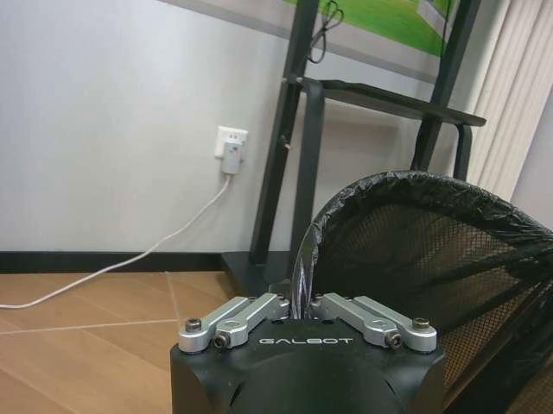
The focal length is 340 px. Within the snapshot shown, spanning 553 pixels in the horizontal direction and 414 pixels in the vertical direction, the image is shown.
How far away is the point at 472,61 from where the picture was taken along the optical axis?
1.064 m

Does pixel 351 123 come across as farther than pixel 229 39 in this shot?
Yes

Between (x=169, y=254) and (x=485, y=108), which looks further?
(x=485, y=108)

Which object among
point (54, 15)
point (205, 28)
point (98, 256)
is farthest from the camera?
point (98, 256)

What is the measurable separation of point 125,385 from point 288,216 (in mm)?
656

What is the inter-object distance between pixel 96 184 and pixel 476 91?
3.749 ft

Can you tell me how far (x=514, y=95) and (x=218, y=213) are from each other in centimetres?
104.5

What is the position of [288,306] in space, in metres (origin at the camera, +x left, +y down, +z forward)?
(-0.006, 0.051, 0.184)

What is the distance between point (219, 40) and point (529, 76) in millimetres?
1014

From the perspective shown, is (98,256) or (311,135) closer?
(311,135)

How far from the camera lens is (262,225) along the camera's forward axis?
0.916 m

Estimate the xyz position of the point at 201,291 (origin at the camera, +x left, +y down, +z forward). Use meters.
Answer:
(0.206, 0.219, 0.930)

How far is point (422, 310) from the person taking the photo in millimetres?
266

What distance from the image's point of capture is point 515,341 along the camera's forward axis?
0.775 ft

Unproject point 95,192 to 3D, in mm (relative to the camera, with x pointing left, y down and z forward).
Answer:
(459, -48, 855)

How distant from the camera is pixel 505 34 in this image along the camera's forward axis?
1.024 m

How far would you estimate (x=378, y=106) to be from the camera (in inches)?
35.25

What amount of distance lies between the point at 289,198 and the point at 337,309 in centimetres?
91.7

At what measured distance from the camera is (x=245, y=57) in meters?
0.887

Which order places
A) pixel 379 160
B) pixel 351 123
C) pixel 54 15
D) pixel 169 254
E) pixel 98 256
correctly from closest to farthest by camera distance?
pixel 54 15 → pixel 98 256 → pixel 169 254 → pixel 351 123 → pixel 379 160

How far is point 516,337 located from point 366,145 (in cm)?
95.4

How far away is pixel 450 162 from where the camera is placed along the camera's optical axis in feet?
3.662

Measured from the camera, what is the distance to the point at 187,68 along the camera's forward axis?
0.842 m
